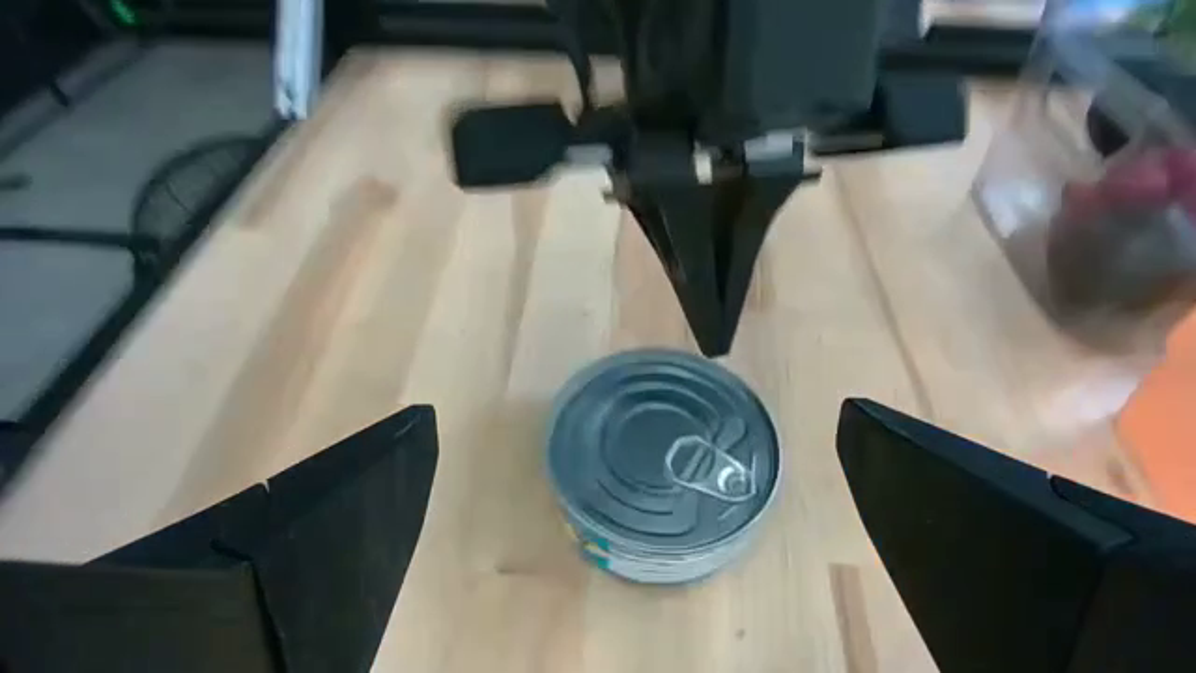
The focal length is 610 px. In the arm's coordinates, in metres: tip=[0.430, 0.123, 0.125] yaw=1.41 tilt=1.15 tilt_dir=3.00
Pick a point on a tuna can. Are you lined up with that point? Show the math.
Tuna can: pixel (662, 436)
Spot straight below the gripper: (641, 664)
Gap right in the image ~ 0.010 m
Gap up in the image ~ 0.065 m
Image right, in the arm's axes = (cos(yaw), sin(yaw)) = (cos(1.41), sin(1.41)) = (0.160, 0.987)
Image up, in the arm's axes = (-sin(yaw), cos(yaw)) = (-0.987, 0.160)
Move = gap right * image right + gap up * image up = 0.010 * (0.160, 0.987) + 0.065 * (-0.987, 0.160) = (-0.063, 0.020) m
New position = tip + move = (0.430, 0.123) + (-0.063, 0.020) = (0.367, 0.143) m
Length of the move = sqrt((-0.063)**2 + 0.020**2) = 0.066 m
Lined up (within 0.02 m)? 0.066 >= 0.02, so no
